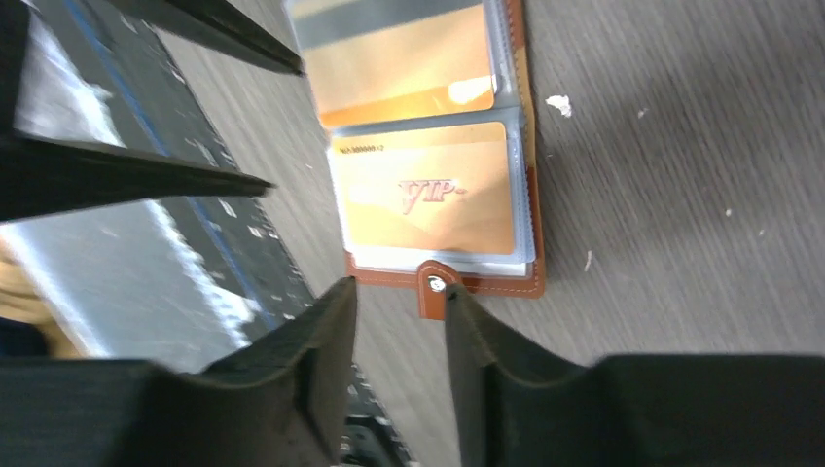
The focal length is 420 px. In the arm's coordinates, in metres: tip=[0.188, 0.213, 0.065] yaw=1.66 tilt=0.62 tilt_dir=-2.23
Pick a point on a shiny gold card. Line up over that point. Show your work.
Shiny gold card: pixel (422, 179)
Where the gripper would land: (448, 238)
Offset right in the image ≈ -0.014 m
Offset up in the image ≈ 0.024 m
Image right, in the arm's axes = (cos(yaw), sin(yaw)) = (cos(1.66), sin(1.66)) = (-0.089, 0.996)
Image up, in the arm's axes = (-sin(yaw), cos(yaw)) = (-0.996, -0.089)
Move = offset right × image right + offset up × image up = -0.014 × (-0.089, 0.996) + 0.024 × (-0.996, -0.089) = (-0.023, -0.016) m
New position = tip + move = (0.188, 0.213) + (-0.023, -0.016) = (0.165, 0.197) m
Distance to move = √((-0.023)² + (-0.016)²) = 0.028 m
Lined up before moving (within 0.02 m)? 0.028 ≥ 0.02, so no
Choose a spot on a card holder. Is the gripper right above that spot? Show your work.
Card holder: pixel (416, 63)
Where the gripper would land: (448, 238)
Offset right in the image ≈ -0.017 m
Offset up in the image ≈ 0.071 m
Image right, in the arm's axes = (cos(yaw), sin(yaw)) = (cos(1.66), sin(1.66)) = (-0.089, 0.996)
Image up, in the arm's axes = (-sin(yaw), cos(yaw)) = (-0.996, -0.089)
Move = offset right × image right + offset up × image up = -0.017 × (-0.089, 0.996) + 0.071 × (-0.996, -0.089) = (-0.069, -0.023) m
New position = tip + move = (0.188, 0.213) + (-0.069, -0.023) = (0.119, 0.190) m
Distance to move = √((-0.069)² + (-0.023)²) = 0.073 m
Lined up (within 0.02 m)? 0.073 ≥ 0.02, so no
